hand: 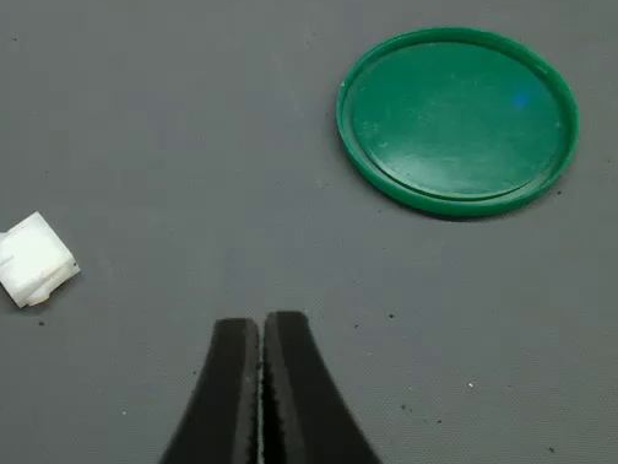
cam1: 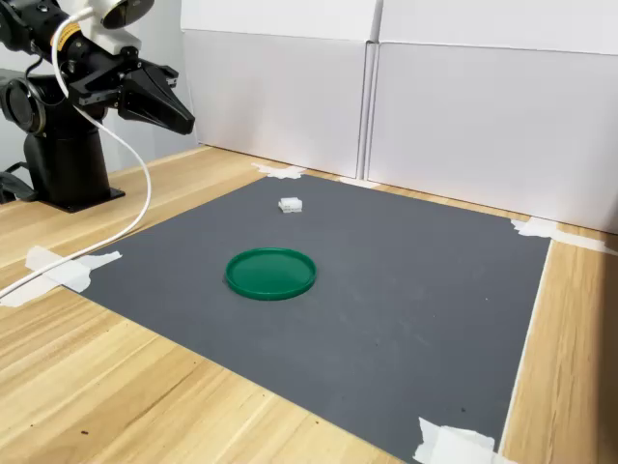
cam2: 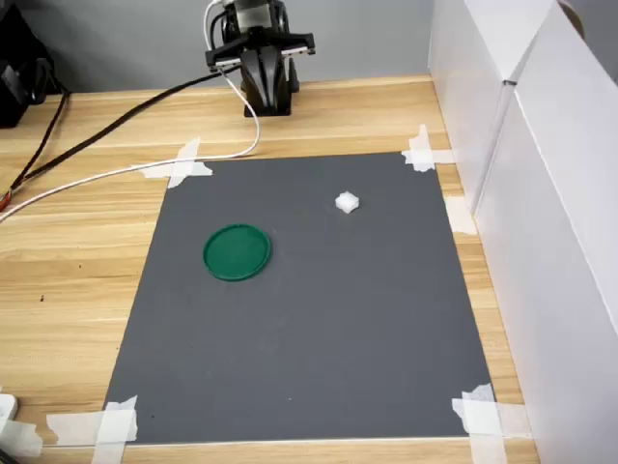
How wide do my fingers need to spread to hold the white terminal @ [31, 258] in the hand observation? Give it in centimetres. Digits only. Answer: 2.4
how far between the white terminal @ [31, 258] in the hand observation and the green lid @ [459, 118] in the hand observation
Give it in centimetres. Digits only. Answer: 16.2
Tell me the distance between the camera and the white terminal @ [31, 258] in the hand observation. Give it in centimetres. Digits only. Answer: 25.3
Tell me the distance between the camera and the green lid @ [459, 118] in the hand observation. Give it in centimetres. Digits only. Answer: 27.8
